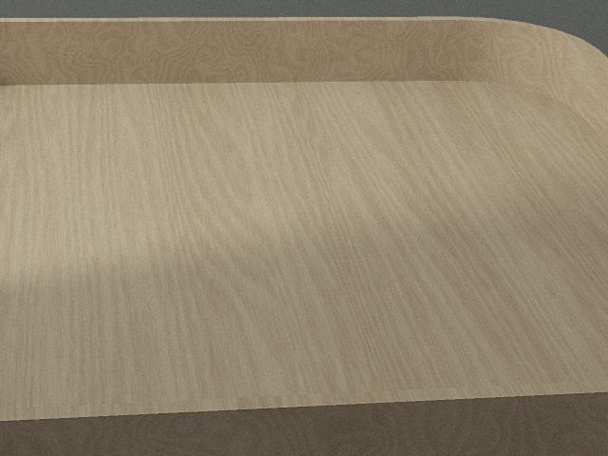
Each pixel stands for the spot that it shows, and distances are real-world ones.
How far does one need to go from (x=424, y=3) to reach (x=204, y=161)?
247 millimetres

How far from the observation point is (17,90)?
0.557 metres

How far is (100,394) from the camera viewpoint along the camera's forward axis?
1.167ft

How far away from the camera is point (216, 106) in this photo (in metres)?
0.550

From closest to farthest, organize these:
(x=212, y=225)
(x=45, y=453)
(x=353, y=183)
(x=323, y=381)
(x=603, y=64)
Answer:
1. (x=45, y=453)
2. (x=323, y=381)
3. (x=212, y=225)
4. (x=353, y=183)
5. (x=603, y=64)

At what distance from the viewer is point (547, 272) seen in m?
0.430

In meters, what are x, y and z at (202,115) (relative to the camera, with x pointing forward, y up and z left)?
(0.541, 0.043, 0.039)

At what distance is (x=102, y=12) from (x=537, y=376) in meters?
0.365

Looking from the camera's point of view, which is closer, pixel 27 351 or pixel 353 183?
pixel 27 351

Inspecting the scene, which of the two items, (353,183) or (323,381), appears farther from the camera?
(353,183)

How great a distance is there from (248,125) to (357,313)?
0.150m

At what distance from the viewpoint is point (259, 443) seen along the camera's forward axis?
30.8 cm

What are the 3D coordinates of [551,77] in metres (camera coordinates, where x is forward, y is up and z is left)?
(0.576, 0.061, -0.101)

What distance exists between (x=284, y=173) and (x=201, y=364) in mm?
134

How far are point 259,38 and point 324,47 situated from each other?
1.06 inches

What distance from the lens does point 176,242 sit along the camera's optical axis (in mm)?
438

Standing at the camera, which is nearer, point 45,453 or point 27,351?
point 45,453

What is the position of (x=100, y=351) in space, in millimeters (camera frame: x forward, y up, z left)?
(375, -33, 54)

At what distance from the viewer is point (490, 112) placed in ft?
1.831

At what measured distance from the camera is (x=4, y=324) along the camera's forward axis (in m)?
0.386

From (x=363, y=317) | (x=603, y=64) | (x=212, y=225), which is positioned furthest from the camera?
(x=603, y=64)

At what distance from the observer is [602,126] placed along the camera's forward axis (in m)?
0.537

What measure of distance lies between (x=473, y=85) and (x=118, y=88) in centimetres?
14.7
